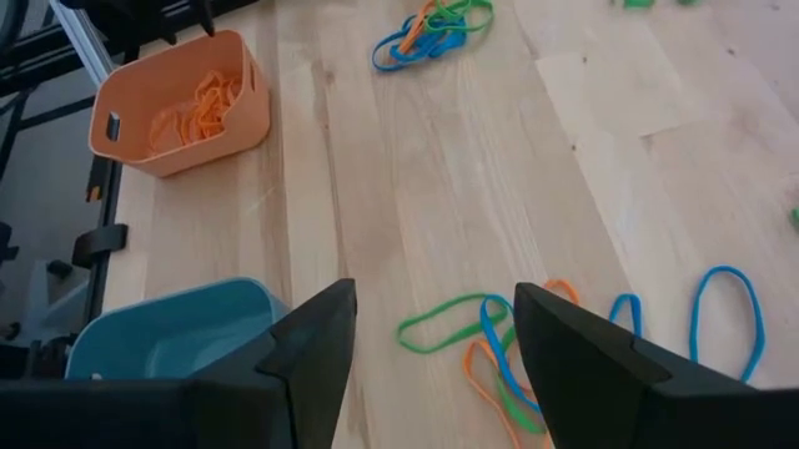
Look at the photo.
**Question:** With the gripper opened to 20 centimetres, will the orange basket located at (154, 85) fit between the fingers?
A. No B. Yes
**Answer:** B. Yes

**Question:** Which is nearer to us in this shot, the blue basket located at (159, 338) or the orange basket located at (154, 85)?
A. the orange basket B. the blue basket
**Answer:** B. the blue basket

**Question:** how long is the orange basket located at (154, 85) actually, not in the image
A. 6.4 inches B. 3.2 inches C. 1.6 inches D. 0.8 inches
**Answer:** A. 6.4 inches

